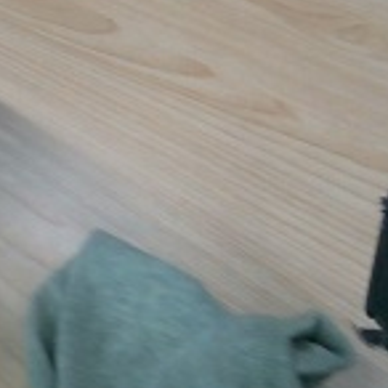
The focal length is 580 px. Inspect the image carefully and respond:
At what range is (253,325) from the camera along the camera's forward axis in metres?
0.162

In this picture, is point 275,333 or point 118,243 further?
point 118,243

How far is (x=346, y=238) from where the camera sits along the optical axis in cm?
21.0

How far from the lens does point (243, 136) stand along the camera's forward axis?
0.231 m

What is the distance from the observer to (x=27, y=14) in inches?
10.29

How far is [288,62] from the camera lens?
0.258 metres

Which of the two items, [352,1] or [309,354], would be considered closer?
[309,354]

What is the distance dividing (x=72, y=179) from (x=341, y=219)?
9.6cm

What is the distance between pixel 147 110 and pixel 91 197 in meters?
0.048

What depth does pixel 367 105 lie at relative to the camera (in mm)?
248

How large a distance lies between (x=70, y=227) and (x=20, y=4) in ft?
0.420

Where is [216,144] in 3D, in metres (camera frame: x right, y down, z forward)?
(0.008, -0.019, 0.228)

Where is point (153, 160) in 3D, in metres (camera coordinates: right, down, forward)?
(-0.016, -0.013, 0.220)

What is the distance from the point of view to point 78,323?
0.159 m

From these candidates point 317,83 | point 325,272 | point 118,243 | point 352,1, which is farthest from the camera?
point 352,1

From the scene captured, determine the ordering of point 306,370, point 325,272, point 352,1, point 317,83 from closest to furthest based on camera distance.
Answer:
point 306,370
point 325,272
point 317,83
point 352,1

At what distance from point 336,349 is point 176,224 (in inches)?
2.65

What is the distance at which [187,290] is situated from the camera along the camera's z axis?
170 millimetres

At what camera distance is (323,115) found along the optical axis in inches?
9.54

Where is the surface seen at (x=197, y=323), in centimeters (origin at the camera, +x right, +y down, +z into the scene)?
(0.1, 3.6, 16.5)

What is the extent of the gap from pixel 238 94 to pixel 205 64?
2.1cm

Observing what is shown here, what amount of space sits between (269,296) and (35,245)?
0.079 m

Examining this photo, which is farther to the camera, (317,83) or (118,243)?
(317,83)
